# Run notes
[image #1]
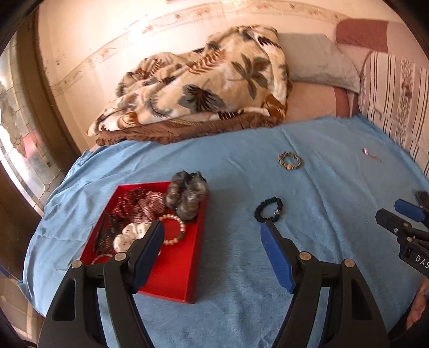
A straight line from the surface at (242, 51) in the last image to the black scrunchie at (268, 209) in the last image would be 498 mm long.
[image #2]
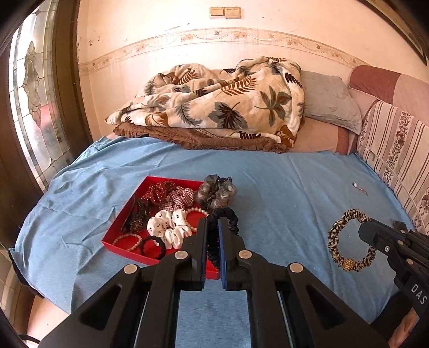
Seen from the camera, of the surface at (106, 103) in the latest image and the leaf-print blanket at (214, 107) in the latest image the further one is the surface at (106, 103) in the latest image.
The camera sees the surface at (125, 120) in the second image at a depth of 697 mm.
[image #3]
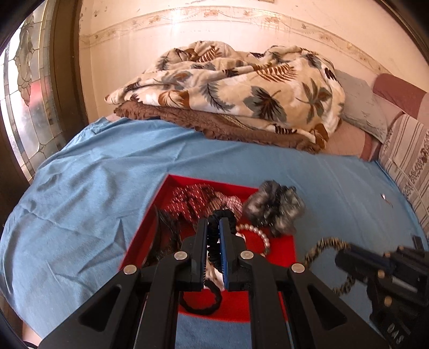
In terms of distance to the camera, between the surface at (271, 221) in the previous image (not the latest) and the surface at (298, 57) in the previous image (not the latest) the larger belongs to the surface at (298, 57) in the previous image (not the latest).
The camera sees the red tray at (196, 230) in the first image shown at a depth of 247 mm.
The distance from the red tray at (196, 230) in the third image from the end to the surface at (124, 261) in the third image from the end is 184 mm.
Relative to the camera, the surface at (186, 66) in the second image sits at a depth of 711 mm.
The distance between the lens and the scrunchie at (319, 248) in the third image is 110 mm.
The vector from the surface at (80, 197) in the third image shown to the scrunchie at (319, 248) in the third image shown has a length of 426 mm.
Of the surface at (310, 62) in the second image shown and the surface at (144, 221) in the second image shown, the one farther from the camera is the surface at (310, 62) in the second image shown.
